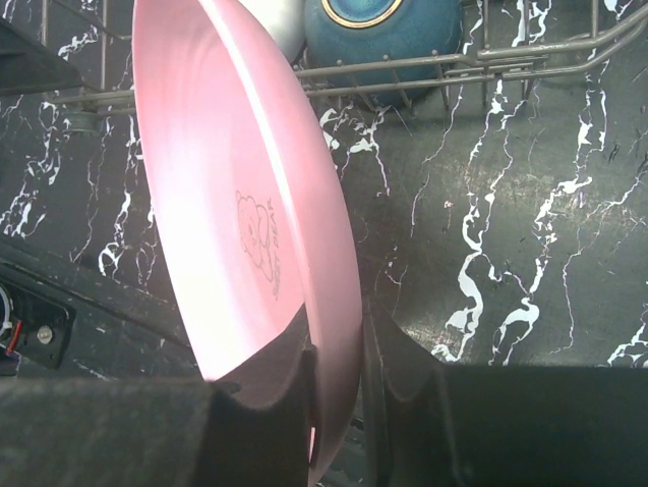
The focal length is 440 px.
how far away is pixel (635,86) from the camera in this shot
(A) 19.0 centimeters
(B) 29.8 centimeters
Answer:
B
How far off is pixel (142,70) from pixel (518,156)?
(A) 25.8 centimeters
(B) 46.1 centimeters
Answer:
A
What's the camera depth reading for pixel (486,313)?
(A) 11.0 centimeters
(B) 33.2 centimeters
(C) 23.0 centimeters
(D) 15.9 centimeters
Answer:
B
